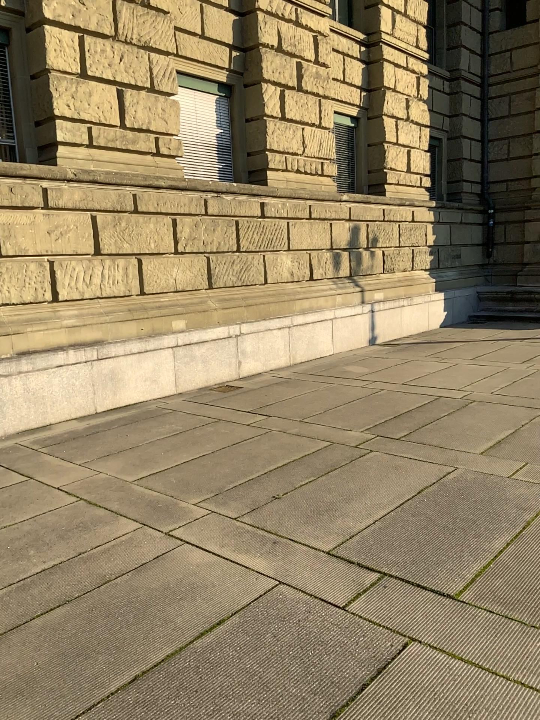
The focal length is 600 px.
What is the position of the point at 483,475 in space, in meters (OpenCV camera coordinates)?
(1.55, 0.89, 4.31)

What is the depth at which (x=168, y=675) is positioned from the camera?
7.81 ft

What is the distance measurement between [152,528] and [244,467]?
120 centimetres

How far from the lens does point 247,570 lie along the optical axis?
316cm

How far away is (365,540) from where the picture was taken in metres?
3.44

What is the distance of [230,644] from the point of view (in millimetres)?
2547

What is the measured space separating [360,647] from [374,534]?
1063 millimetres

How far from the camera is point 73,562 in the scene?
3342 millimetres

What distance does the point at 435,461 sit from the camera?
4.67 meters

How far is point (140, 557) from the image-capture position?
337 centimetres

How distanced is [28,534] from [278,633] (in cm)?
188

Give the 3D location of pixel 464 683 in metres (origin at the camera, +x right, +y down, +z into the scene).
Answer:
(0.71, 1.21, 2.18)

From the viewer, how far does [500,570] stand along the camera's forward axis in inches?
113

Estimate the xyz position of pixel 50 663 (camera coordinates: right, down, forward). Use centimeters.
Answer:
(-91, 130, 249)

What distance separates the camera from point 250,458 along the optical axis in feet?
16.4

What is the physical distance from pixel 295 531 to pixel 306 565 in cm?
42
